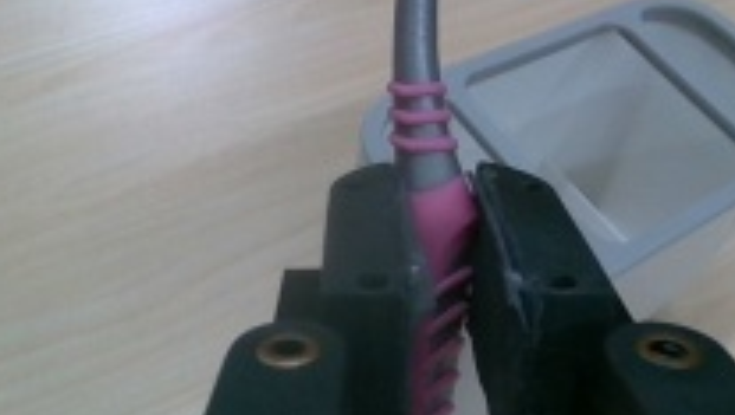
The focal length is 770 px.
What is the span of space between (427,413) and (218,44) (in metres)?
0.306

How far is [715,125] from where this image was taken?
240 mm

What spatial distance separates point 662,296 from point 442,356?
20.6 cm

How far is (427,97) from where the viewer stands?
10.5cm

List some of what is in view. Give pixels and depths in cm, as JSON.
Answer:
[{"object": "stem", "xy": [424, 58], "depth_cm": 10.5}]

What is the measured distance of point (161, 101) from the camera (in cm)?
34.7

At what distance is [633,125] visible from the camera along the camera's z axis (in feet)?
0.936

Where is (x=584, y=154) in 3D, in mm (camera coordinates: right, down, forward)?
(90, -22, 322)

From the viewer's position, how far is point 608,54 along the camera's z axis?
265mm

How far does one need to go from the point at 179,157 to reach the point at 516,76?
155mm

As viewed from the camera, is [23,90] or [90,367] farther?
[23,90]

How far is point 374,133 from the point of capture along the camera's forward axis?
0.207 meters

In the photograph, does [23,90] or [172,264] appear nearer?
[172,264]

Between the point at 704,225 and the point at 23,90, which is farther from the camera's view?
the point at 23,90

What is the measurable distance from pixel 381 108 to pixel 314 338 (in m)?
0.145

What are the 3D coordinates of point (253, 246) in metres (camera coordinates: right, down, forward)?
(-0.045, 0.015, 0.309)

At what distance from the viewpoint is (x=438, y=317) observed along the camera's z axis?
10.0cm

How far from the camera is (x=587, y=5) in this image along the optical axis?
1.478 feet
